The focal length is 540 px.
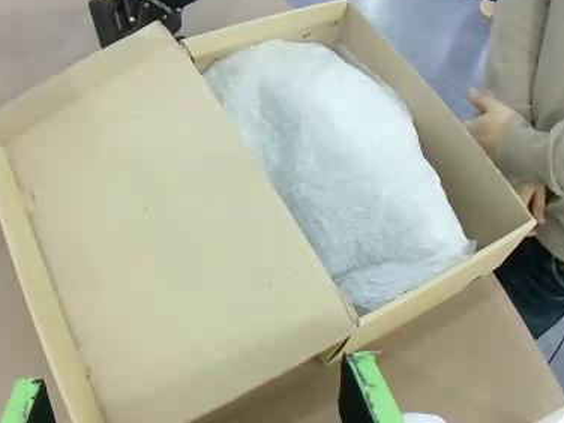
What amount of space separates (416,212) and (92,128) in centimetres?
31.5

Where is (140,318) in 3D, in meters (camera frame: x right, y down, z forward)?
(-0.112, 0.086, 0.419)

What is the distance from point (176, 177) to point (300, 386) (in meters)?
0.22

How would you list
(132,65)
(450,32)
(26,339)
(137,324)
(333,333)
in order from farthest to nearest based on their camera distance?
(450,32), (132,65), (26,339), (137,324), (333,333)

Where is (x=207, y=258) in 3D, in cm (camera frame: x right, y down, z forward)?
(-5.9, 3.8, 42.8)

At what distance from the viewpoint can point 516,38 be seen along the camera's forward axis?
2.042 feet

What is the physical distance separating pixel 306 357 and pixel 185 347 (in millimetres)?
95

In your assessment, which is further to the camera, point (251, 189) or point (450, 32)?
point (450, 32)

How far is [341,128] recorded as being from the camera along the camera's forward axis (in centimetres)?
51.5

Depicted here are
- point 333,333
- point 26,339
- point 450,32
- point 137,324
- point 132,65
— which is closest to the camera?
point 333,333

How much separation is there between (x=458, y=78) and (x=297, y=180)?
1826 mm

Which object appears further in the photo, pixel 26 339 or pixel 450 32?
pixel 450 32

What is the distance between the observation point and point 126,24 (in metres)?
0.53

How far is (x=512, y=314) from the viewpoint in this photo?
545 millimetres

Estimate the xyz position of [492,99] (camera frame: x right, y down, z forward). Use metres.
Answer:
(0.274, -0.143, 0.658)

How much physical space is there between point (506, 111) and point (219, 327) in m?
0.45

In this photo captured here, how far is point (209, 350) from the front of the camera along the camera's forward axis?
40.0 centimetres

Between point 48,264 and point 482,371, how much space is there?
16.90 inches

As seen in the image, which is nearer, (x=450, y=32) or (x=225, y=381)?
(x=225, y=381)

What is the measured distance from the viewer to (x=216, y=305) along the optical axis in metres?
0.41

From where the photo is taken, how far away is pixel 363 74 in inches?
23.35

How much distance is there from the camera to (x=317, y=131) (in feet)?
1.70

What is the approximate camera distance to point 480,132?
661mm
